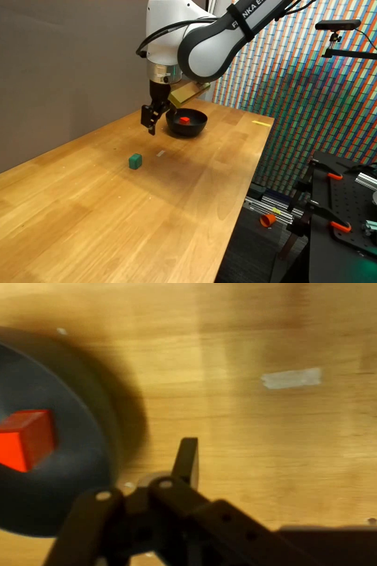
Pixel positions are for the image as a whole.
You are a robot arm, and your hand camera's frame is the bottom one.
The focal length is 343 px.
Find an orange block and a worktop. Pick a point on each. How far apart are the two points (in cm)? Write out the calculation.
Orange block: at (18, 438), depth ~ 25.7 cm
Worktop: at (284, 317), depth ~ 22.8 cm
Difference in the image plane ~ 21.1 cm
Depth difference = 25.7 - 22.8 = 2.9 cm
Straight-line distance = sqrt(difference in the image plane**2 + depth difference**2) = sqrt(21.1**2 + 2.9**2) = 21.3 cm
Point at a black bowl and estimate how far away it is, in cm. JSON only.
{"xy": [84, 442], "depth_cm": 29.9}
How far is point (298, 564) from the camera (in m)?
0.072
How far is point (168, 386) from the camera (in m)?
0.266
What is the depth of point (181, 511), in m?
0.098
